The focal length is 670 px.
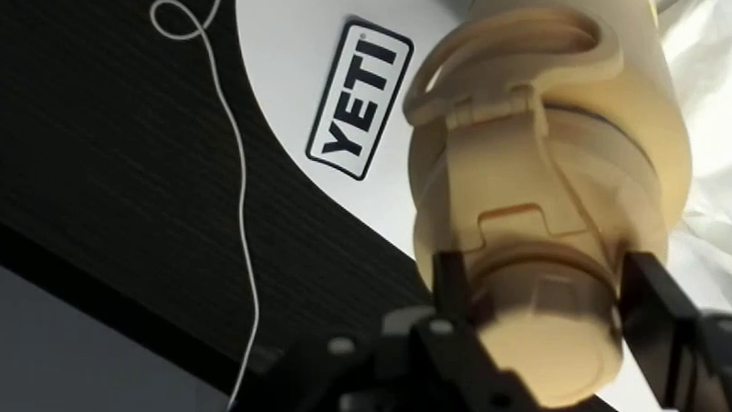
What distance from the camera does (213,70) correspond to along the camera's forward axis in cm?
135.5

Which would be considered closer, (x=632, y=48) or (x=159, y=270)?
(x=632, y=48)

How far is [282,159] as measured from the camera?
1.41 metres

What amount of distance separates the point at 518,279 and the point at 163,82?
133.3 centimetres

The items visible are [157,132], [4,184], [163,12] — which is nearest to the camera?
[163,12]

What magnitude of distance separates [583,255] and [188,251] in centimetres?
149.9

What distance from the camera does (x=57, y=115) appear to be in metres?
1.48

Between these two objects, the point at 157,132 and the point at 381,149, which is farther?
the point at 157,132

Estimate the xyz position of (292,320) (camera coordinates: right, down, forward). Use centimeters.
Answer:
(-17.7, 27.8, 164.3)

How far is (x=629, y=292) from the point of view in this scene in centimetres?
15.4

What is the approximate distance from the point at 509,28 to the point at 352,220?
1.25m

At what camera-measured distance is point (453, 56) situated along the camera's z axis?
214 mm

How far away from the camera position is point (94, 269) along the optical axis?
5.495 feet

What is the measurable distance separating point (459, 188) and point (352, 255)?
1339mm

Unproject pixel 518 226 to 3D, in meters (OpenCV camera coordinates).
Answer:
(0.039, 0.005, 0.168)

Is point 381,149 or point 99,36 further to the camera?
point 99,36

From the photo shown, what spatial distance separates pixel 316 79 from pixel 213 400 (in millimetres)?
1248

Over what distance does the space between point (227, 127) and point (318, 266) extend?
370 mm

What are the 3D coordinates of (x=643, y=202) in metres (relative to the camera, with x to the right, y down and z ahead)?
(0.074, -0.001, 0.173)

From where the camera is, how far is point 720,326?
0.12 meters

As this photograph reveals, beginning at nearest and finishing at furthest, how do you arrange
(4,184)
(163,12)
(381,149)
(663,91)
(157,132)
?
1. (663,91)
2. (381,149)
3. (163,12)
4. (157,132)
5. (4,184)

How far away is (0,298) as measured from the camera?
4.937 feet

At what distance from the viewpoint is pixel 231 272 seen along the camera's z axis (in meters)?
1.59
